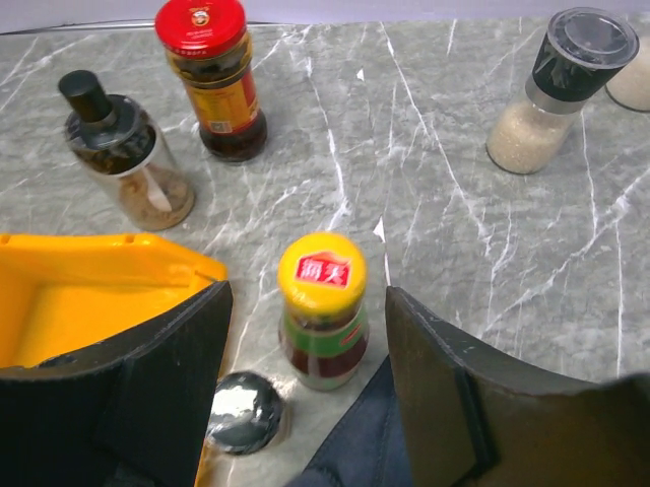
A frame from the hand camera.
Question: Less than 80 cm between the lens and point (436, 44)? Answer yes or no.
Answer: yes

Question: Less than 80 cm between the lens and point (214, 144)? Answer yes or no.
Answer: yes

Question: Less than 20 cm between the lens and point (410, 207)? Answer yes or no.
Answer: no

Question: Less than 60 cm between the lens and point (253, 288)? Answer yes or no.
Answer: yes

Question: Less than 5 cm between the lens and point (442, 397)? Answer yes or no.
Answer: no

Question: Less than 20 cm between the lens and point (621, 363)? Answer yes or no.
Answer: no

